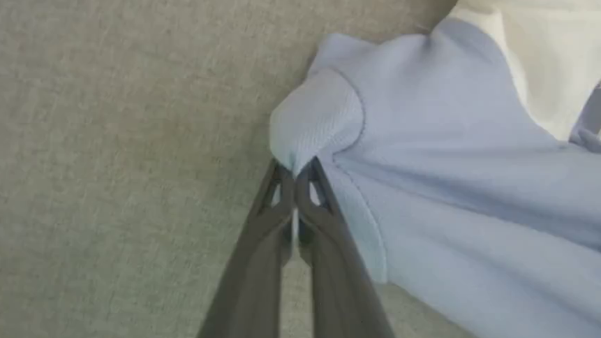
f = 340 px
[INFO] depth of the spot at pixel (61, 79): 12 centimetres
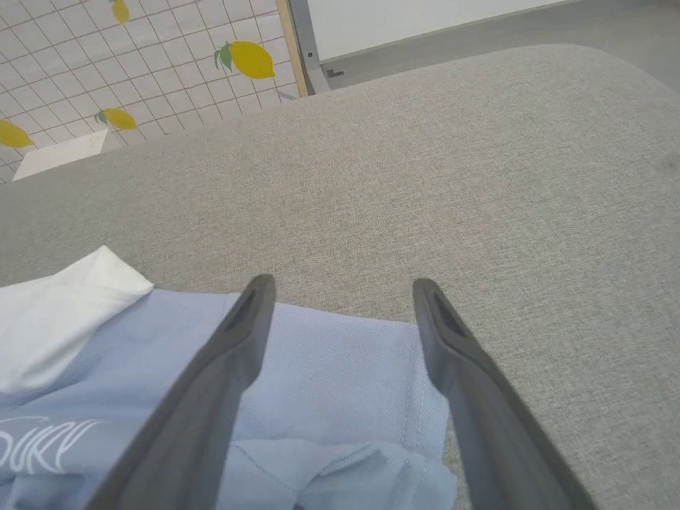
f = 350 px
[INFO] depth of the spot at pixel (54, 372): 19 centimetres
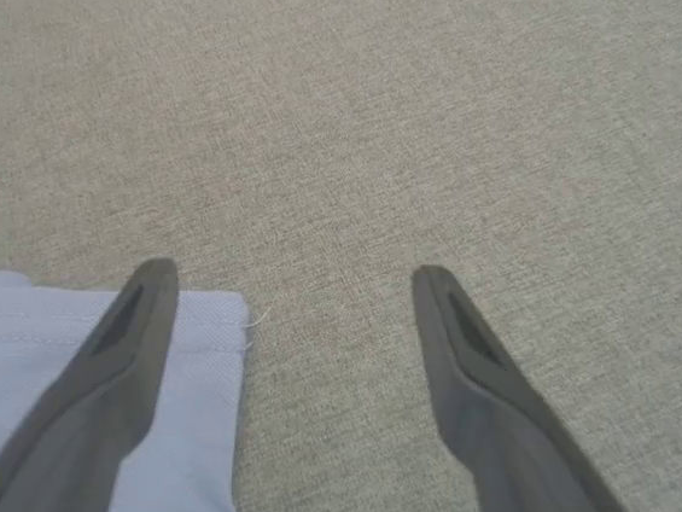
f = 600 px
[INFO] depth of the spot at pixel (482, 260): 18 centimetres
